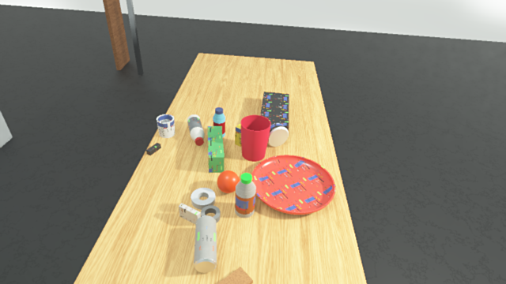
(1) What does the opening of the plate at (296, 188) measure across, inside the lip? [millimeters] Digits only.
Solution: 250
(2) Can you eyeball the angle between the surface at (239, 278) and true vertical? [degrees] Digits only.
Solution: 90
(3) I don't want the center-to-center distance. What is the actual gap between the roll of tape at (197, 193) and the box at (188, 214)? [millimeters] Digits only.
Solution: 35
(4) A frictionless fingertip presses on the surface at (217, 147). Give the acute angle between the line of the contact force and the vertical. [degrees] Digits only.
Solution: 0
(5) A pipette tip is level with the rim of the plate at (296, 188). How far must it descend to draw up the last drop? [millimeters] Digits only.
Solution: 24
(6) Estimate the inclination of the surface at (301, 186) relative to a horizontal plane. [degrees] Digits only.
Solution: 0
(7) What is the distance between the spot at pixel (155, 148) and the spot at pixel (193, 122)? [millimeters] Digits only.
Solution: 170
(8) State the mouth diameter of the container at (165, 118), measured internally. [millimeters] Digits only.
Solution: 54
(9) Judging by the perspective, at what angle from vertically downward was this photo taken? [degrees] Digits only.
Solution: 54
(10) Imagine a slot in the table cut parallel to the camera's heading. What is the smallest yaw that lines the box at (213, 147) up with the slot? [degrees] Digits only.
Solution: 10
